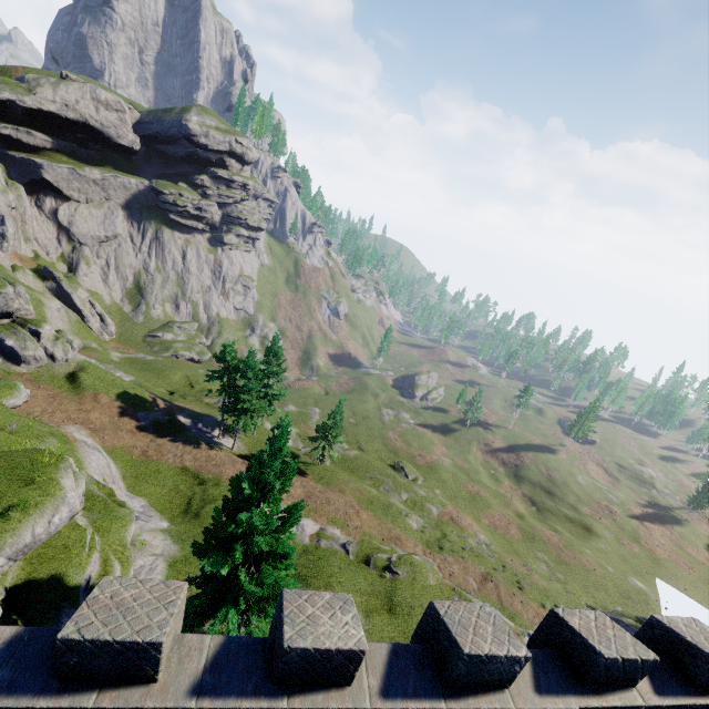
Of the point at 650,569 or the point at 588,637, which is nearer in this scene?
the point at 588,637

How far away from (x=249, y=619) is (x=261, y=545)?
4938 mm

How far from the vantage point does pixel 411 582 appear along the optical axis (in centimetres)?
2814

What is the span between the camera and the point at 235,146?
243ft

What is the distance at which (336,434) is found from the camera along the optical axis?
43969mm

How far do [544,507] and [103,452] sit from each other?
67.9 meters

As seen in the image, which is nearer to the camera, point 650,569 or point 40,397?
point 40,397

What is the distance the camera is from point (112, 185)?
213 ft

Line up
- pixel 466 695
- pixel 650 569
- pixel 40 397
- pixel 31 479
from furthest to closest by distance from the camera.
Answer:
pixel 650 569, pixel 40 397, pixel 31 479, pixel 466 695

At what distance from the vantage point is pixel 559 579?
4519cm

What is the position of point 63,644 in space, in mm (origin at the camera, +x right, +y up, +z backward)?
(-3864, -3850, -4711)

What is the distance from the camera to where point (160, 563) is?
21859mm

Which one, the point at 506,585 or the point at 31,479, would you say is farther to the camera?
the point at 506,585

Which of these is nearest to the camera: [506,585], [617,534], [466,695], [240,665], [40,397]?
[240,665]

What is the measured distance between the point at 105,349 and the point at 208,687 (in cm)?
6440

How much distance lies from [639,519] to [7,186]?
12238 centimetres

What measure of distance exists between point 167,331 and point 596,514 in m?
86.1

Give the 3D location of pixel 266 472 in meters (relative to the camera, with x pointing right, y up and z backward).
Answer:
(-3.41, -4.57, -13.73)

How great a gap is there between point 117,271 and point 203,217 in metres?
20.3

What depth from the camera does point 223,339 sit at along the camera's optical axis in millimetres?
76062

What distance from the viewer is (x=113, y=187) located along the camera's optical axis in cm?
6525

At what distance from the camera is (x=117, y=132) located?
62.8 m

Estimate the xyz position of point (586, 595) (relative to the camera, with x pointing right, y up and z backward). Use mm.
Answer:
(29011, -30119, -44312)
